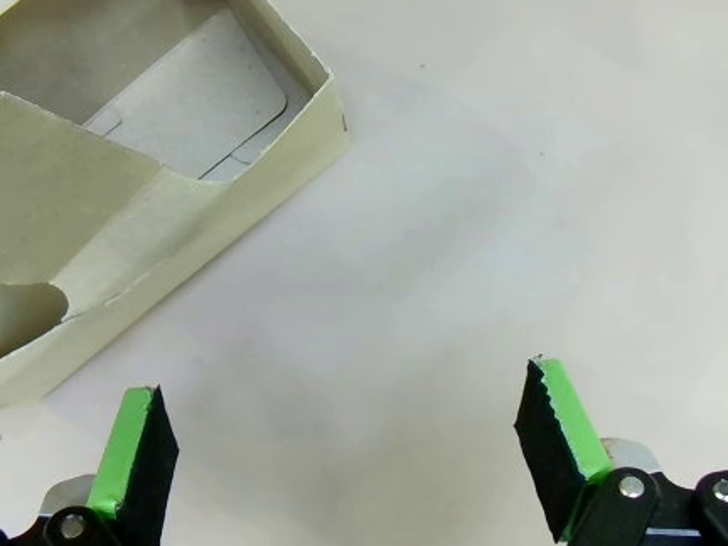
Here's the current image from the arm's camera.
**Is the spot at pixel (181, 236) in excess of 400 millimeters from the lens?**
no

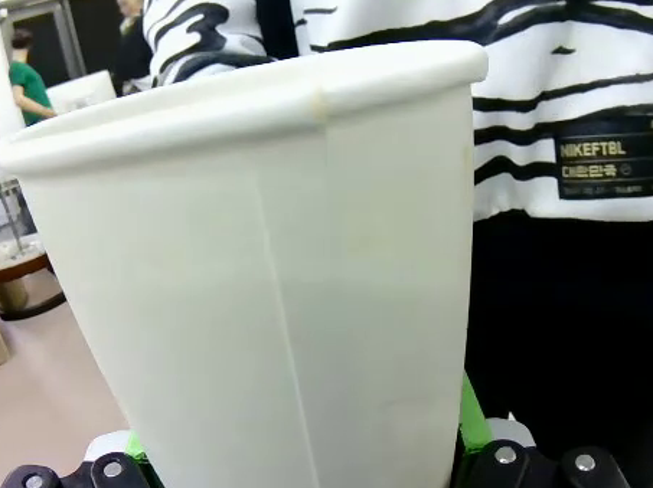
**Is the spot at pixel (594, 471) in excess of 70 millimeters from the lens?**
yes

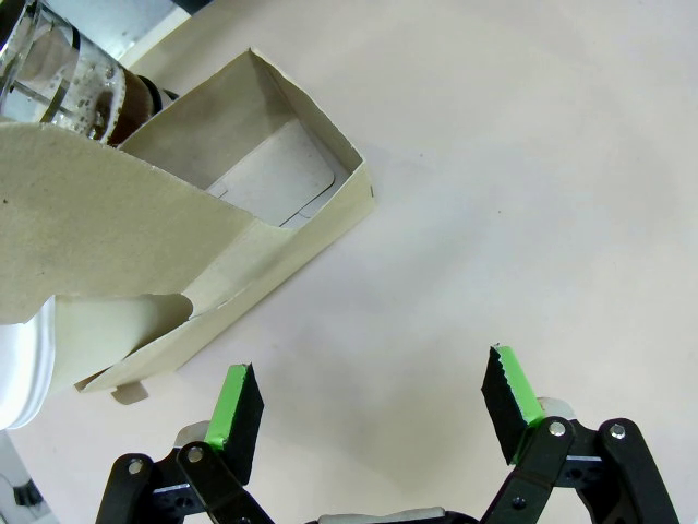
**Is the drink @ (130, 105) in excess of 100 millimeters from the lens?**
yes

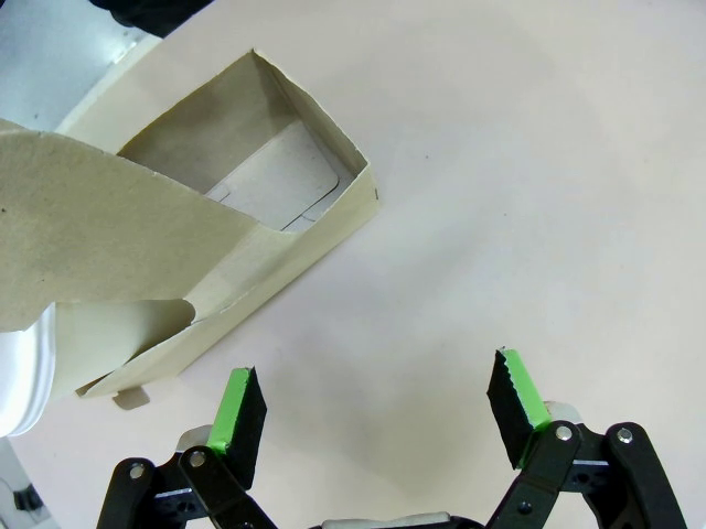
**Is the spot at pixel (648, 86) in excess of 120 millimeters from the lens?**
yes

